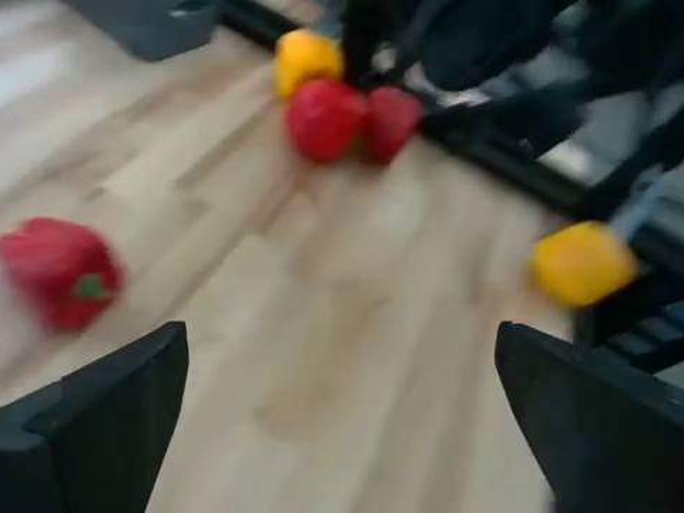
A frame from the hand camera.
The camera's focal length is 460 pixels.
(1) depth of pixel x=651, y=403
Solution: 7.0 centimetres
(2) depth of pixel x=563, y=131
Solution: 31.3 centimetres
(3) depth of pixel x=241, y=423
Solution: 31.6 centimetres
